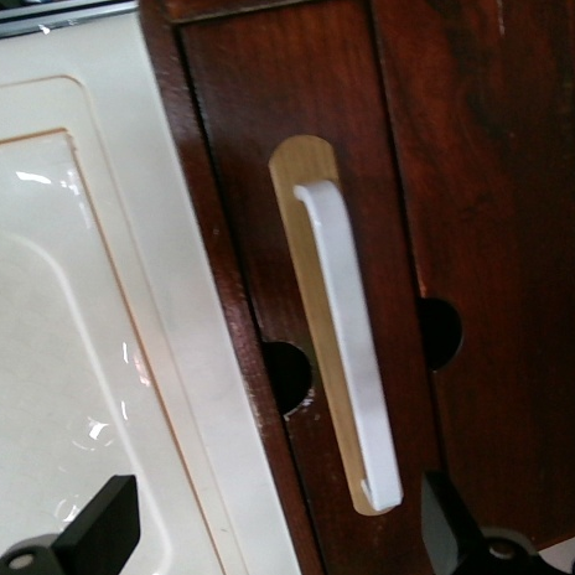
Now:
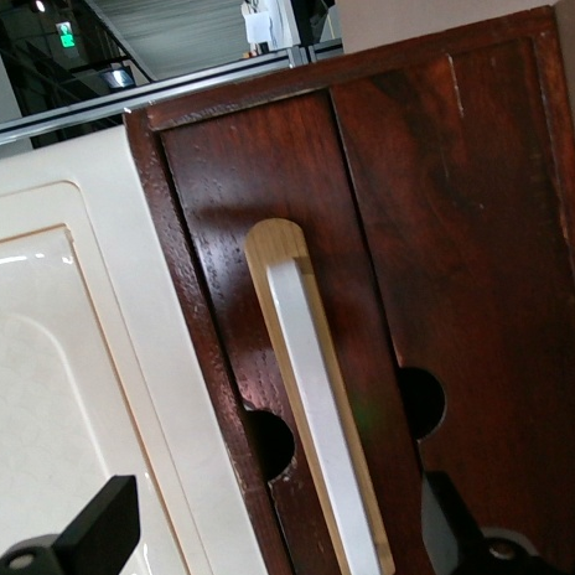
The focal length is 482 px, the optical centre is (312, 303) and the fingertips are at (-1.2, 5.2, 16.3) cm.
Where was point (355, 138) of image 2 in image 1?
[393, 51]
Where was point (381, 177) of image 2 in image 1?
[417, 97]
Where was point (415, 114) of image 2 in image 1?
[456, 29]
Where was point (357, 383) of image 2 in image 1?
[379, 315]
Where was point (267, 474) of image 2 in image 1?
[282, 406]
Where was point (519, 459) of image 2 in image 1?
[525, 387]
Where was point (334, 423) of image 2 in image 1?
[367, 359]
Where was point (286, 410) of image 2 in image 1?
[306, 341]
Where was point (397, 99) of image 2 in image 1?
[439, 11]
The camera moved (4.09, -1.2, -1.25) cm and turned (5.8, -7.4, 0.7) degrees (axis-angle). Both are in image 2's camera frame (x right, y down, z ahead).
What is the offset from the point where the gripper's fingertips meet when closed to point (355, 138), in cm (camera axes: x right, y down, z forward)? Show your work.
Match in image 1: (393, 51)
Lens distortion: small
With the camera's turn undone = (393, 51) rotated by (-5.8, 7.4, -0.7) degrees = (451, 103)
Disparity in x = 451 − 355 = 96 px
Pixels from centre = 451 − 312 = 139 px
Depth = (focal length × move right − pixels from centre × move ahead) / disparity = (482 × 4.09 − 139 × (-1.25)) / 96 = (1971.38 − (-173.75)) / 96 = 2145.13 / 96 = 22.3 cm
Right of the camera = (x − centre x) × depth / focal length = (355 − 312) × 22.3 / 482 = 2.0 cm
Down from the camera = (y − centre y) × depth / focal length = (138 − 303) × 22.3 / 482 = -7.6 cm
From the fingertips = (right, down, depth) − fingertips = (2.0, -7.6, 22.3) − (-1.2, 5.2, 16.3) = (3.2, -12.8, 6.0) cm
Between the fingers? no
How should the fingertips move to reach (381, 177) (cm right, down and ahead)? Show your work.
Match in image 1: (417, 97)
Lens distortion: small
With the camera's turn undone = (417, 97) rotated by (-5.8, 7.4, -0.7) degrees = (477, 145)
Disparity in x = 477 − 381 = 96 px
Pixels from centre = 477 − 312 = 165 px
Depth = (focal length × move right − pixels from centre × move ahead) / disparity = (482 × 4.09 − 165 × (-1.25)) / 96 = (1971.38 − (-206.25)) / 96 = 2177.63 / 96 = 22.7 cm
Right of the camera = (x − centre x) × depth / focal length = (381 − 312) × 22.7 / 482 = 3.2 cm
Down from the camera = (y − centre y) × depth / focal length = (177 − 303) × 22.7 / 482 = -5.9 cm
From the fingertips = (right, down, depth) − fingertips = (3.2, -5.9, 22.7) − (-1.2, 5.2, 16.3) = (4.4, -11.1, 6.4) cm
Between the fingers? no
